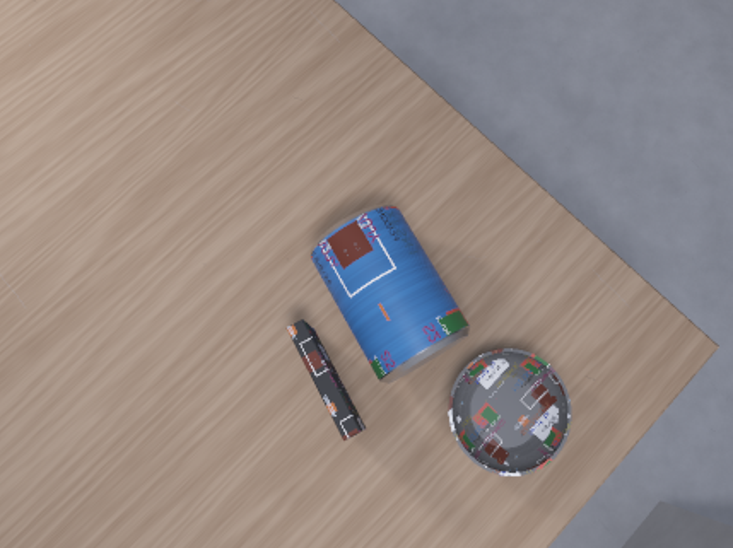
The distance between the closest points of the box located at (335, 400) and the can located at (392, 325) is 1.0 inches.
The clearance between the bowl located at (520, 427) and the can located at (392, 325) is 0.6 inches.
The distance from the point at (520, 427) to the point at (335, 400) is 5.6 inches.
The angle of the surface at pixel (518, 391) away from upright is 90 deg.
